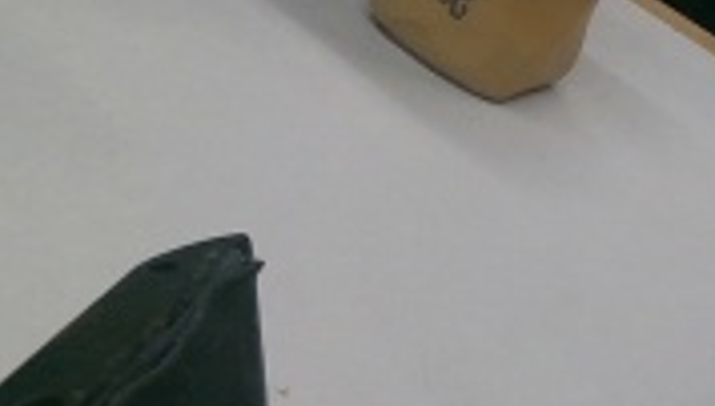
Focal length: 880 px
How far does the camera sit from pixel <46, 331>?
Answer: From the lens, pixel <46, 331> is about 18.7 centimetres away.
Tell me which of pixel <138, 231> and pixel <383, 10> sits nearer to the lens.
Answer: From the camera's viewpoint, the closer of pixel <138, 231> and pixel <383, 10> is pixel <138, 231>.
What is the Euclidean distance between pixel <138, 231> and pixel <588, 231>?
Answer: The actual distance between pixel <138, 231> and pixel <588, 231> is close to 13.4 centimetres.
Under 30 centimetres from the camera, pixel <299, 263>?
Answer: yes
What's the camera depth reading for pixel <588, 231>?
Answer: The image puts pixel <588, 231> at a depth of 27.1 centimetres.
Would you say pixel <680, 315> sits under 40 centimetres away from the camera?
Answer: yes
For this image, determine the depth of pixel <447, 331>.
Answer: Pixel <447, 331> lies at roughly 21.7 centimetres from the camera.
